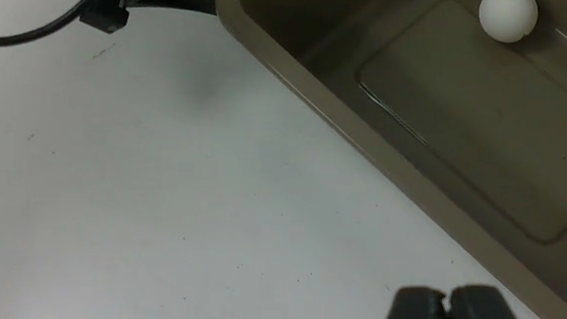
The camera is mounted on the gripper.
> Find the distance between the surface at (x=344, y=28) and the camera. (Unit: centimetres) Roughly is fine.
approx. 62 cm
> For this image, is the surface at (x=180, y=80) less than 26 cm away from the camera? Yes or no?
no
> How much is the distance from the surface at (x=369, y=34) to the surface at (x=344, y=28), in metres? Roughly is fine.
approx. 0.02 m
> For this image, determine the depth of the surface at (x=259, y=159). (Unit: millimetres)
approx. 582 mm
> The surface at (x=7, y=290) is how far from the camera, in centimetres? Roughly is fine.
approx. 55 cm
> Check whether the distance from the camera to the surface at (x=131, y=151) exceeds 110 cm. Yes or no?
no
